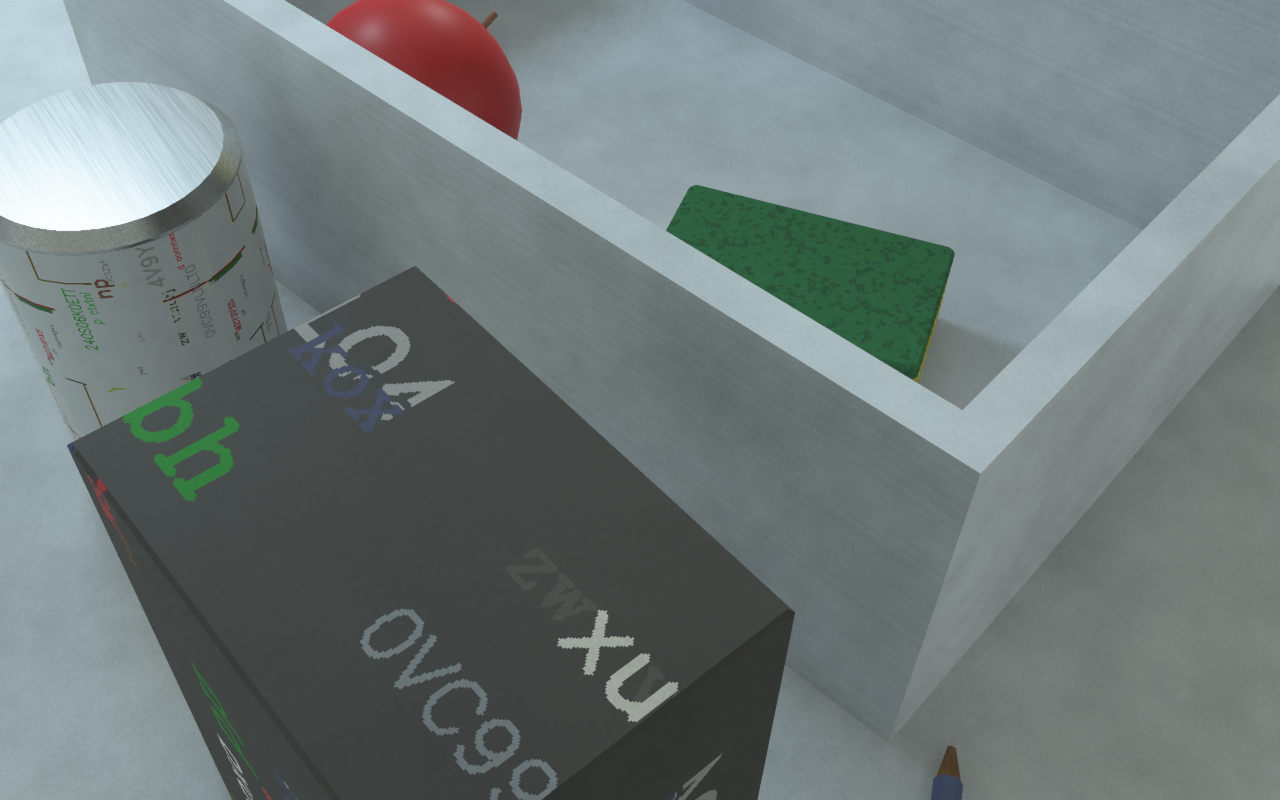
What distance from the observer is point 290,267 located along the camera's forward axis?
0.473 m

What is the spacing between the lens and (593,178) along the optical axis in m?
0.528

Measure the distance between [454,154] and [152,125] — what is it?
3.51 inches

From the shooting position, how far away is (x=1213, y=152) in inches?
18.73

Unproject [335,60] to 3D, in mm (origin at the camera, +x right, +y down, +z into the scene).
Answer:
(-87, -97, 376)

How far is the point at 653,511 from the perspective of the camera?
0.638ft

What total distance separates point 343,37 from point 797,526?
7.59 inches

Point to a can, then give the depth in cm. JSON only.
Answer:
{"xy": [130, 245], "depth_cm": 34.2}

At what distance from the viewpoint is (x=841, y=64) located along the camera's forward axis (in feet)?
1.881

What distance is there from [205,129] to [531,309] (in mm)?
104

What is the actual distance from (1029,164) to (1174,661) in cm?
22.6

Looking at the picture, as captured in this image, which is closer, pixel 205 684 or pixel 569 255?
pixel 205 684

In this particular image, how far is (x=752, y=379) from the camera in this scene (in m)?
0.317

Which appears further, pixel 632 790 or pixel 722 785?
pixel 722 785

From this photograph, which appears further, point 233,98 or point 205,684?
point 233,98

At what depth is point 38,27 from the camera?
59.6 cm

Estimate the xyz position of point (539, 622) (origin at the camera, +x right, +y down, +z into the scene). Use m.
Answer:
(-0.014, 0.031, 0.181)

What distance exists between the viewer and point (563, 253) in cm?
34.3
